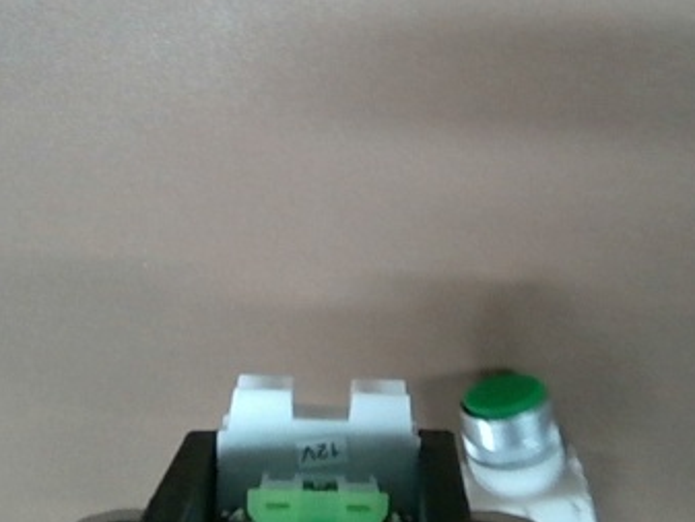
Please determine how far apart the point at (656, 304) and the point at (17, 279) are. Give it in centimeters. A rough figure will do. 20cm
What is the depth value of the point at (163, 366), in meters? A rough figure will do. 0.26m
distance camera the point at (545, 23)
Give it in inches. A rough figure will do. 9in
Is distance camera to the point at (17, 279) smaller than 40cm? Yes
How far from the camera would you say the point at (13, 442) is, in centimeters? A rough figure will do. 28cm
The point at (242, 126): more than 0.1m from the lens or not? Yes
